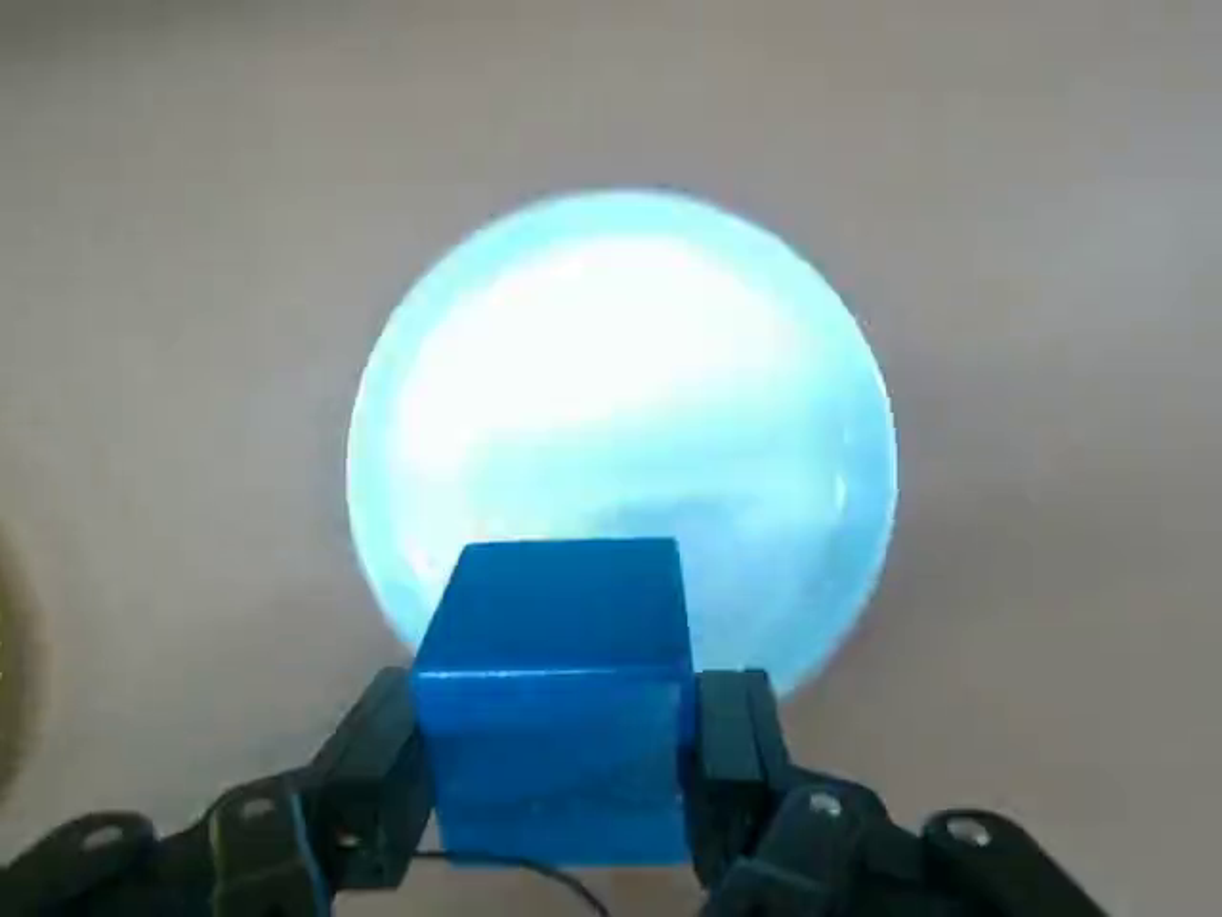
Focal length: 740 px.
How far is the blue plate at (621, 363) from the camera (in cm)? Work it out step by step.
True span ~ 18.7 cm
Opposite edges: (358, 395), (896, 465)
Apparent span = sqrt((896 - 358)**2 + (465 - 395)**2) = 543 px
Distance = focal length * true span / apparent span = 740 * 18.7 / 543 = 25.5 cm
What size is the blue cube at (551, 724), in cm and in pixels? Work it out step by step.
True span ~ 6.2 cm
Opposite edges: (551, 541), (551, 862)
Apparent span = 862 - 541 = 321 px
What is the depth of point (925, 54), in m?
0.27
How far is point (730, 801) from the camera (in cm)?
10.9
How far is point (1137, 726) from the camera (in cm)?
28.4
